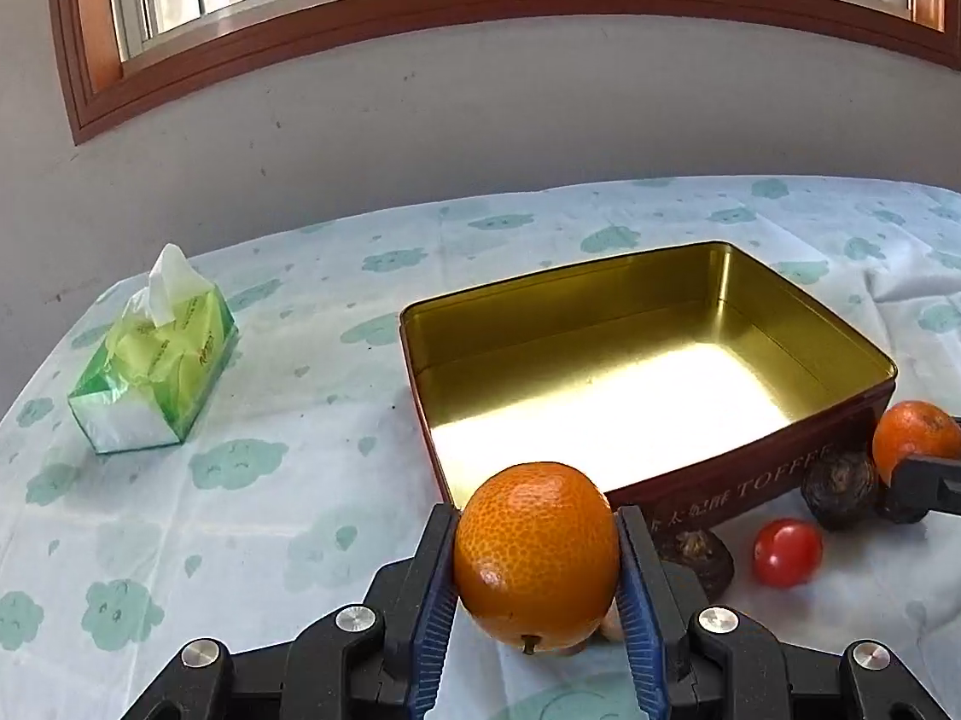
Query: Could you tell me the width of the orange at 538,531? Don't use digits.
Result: Three centimetres
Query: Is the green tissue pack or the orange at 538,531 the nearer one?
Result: The orange
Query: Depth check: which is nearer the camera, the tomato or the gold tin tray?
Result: The tomato
